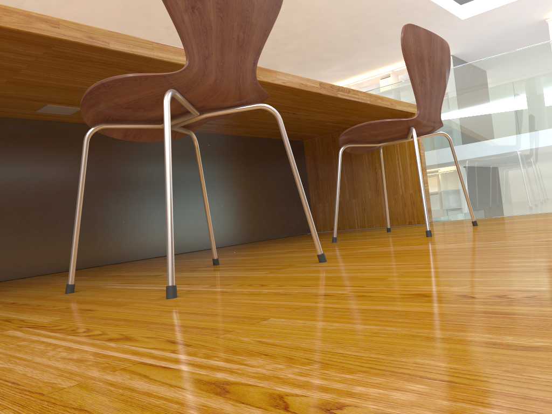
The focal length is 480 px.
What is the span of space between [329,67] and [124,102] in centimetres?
821

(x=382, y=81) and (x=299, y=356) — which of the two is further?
(x=382, y=81)

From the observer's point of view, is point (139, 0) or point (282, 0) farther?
point (139, 0)

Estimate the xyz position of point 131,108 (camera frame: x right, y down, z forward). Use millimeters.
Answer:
(-290, -198, 962)

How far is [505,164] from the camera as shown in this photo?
2274 millimetres

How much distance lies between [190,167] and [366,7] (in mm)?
5303

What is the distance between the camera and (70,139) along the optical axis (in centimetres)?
181

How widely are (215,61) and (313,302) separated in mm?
550

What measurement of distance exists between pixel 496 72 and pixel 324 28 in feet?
17.3

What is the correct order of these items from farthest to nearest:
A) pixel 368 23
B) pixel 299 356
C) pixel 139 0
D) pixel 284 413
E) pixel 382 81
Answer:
pixel 382 81, pixel 368 23, pixel 139 0, pixel 299 356, pixel 284 413

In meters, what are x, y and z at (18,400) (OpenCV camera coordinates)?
(-0.18, 0.14, 0.34)

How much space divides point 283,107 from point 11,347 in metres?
1.57

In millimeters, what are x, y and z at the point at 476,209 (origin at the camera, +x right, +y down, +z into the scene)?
(990, 12, 2363)

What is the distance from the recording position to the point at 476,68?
2334 millimetres

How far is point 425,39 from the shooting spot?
1.61 m

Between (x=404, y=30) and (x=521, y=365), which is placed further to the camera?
(x=404, y=30)

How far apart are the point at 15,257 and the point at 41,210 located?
0.61 ft

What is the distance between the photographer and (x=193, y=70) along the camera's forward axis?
0.89 metres

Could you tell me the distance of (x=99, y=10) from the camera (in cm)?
607

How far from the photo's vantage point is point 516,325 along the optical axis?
0.38 meters

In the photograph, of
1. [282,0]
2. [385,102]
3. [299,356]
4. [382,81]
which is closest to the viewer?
[299,356]

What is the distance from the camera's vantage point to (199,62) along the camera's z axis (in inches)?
35.4

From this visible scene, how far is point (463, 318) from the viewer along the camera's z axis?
428 millimetres
